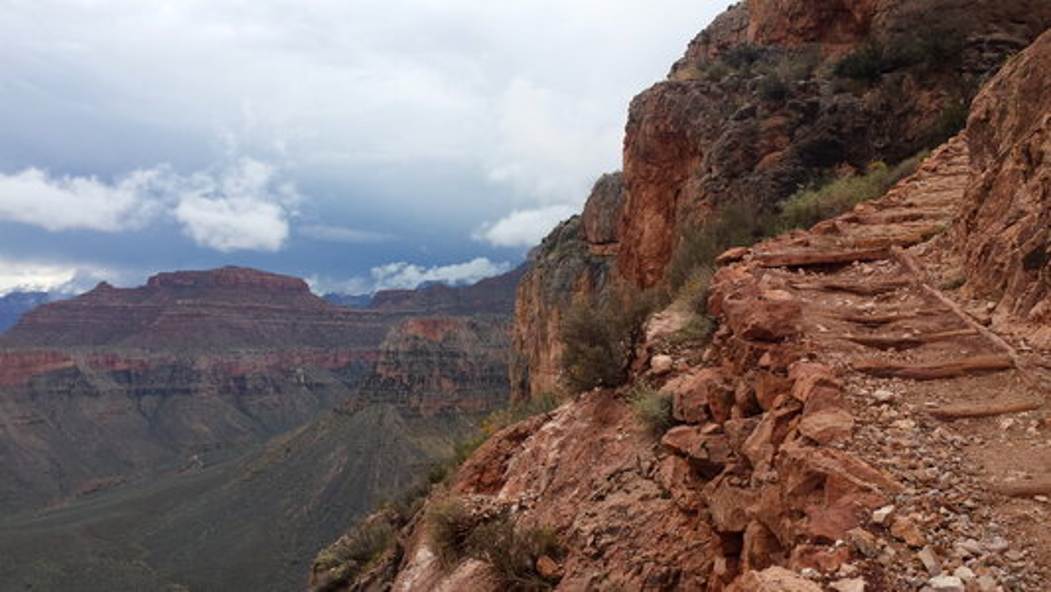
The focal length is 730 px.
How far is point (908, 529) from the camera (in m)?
4.49
